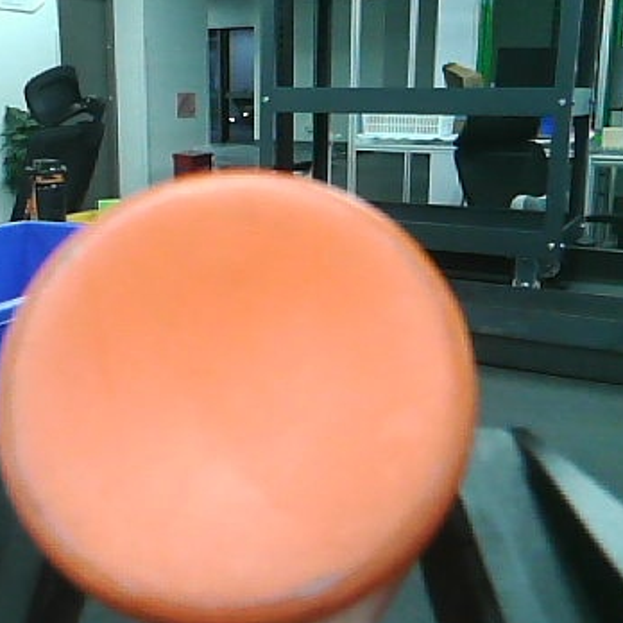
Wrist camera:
| the small bright orange capacitor cylinder aperture needed (mm) | 45 |
